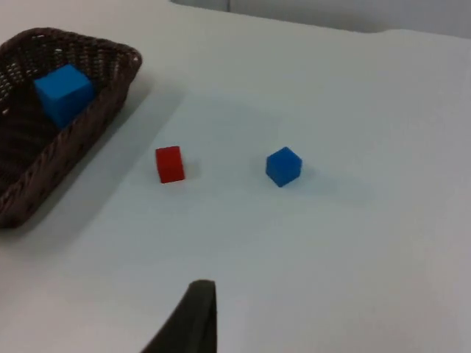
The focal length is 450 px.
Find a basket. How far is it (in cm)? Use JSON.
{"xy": [26, 150], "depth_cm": 54.7}
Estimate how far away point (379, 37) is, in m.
0.695
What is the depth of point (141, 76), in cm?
65.3
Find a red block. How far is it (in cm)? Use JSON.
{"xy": [169, 156], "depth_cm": 50.2}
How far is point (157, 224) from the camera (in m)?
0.479
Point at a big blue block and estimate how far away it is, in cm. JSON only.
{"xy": [66, 91], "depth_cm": 52.7}
